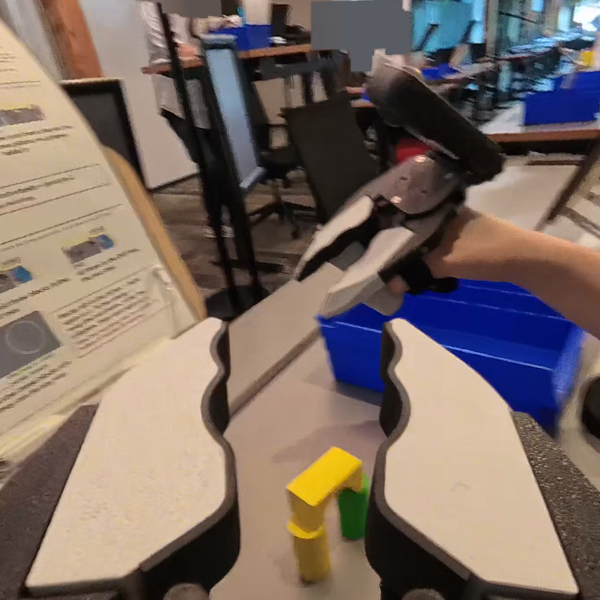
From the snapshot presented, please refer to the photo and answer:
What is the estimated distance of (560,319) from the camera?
0.604 m

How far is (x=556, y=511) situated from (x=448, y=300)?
25.68 inches

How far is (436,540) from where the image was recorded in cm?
6.3

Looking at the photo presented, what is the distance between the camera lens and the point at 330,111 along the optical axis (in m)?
1.649

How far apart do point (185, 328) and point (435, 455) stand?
463mm

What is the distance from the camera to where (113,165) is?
0.499m

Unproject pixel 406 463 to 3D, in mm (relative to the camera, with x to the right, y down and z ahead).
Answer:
(19, 29, 77)

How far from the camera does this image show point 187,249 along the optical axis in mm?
3564

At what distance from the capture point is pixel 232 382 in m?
0.661

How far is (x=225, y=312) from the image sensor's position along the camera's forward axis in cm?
238.4

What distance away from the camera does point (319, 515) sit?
34.1cm

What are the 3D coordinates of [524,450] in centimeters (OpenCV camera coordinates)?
(4.1, 2.8, 8.0)

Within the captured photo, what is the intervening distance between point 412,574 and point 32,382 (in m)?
0.410

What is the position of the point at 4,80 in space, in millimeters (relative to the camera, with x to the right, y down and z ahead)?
(-273, -199, 456)

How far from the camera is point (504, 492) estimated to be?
0.234 feet

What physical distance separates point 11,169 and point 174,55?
5.830ft

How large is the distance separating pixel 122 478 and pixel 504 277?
1.209 ft

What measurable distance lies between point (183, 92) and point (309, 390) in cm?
180.6
